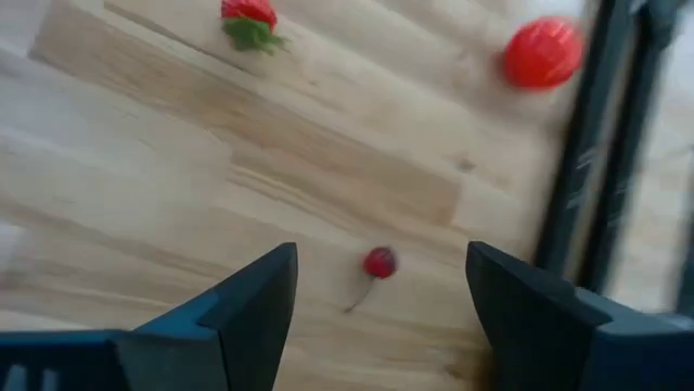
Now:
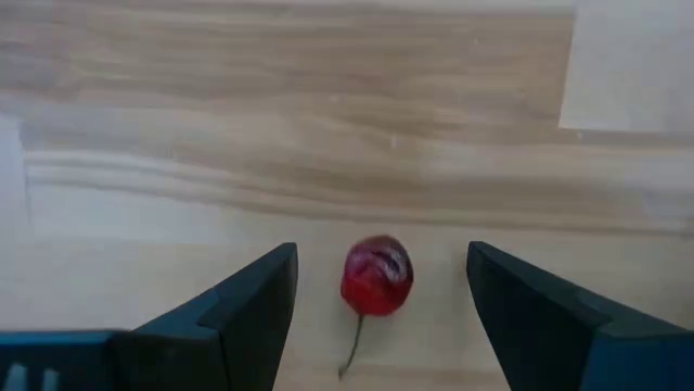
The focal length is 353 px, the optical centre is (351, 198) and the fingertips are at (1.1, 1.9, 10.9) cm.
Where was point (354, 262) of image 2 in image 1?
[378, 250]
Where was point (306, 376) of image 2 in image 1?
[319, 309]
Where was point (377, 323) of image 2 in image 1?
[379, 283]
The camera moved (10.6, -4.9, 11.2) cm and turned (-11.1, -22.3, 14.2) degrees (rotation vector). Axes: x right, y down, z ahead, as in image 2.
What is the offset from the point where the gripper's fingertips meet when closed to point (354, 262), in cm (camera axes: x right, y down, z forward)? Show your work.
Match in image 1: (378, 250)
Lens distortion: small
Without the rotation = (378, 250) rotated by (11.1, 22.3, -14.2) degrees = (531, 155)
Disparity in x = 531 − 354 = 177 px
Pixels from centre = 531 − 351 = 180 px
Depth = (focal length × move right − pixels from centre × move ahead) / disparity = (353 × 10.6 − 180 × 11.2) / 177 = (3741.8 − 2016) / 177 = 1725.8 / 177 = 9.8 cm
Right of the camera = (x − centre x) × depth / focal length = (354 − 351) × 9.8 / 353 = 0.1 cm
Down from the camera = (y − centre y) × depth / focal length = (262 − 198) × 9.8 / 353 = 1.8 cm
From the fingertips = (right, down, depth) − fingertips = (0.1, 1.8, 9.8) − (1.1, 1.9, 10.9) = (-1.0, -0.1, -1.1) cm
Would closing now pinch that exact spot? yes
